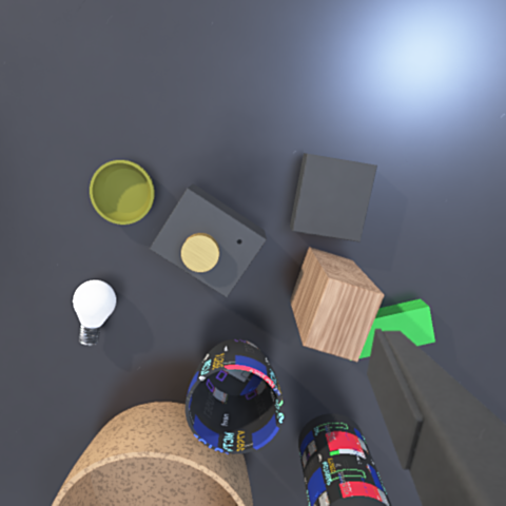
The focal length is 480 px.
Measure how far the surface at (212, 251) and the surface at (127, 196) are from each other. Approx. 9.6 centimetres.
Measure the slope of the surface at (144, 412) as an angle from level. Approx. 83°.
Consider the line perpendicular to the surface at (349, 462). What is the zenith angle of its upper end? Approx. 90°.
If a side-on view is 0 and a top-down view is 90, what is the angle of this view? Approx. 77°.
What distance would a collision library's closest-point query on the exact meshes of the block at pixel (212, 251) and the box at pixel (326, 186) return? Approx. 2.2 centimetres.
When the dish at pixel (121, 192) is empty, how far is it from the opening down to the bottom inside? Approx. 1.4 centimetres.
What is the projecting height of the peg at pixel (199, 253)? Approx. 1.1 centimetres.
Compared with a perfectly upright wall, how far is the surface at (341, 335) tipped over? Approx. 90°.
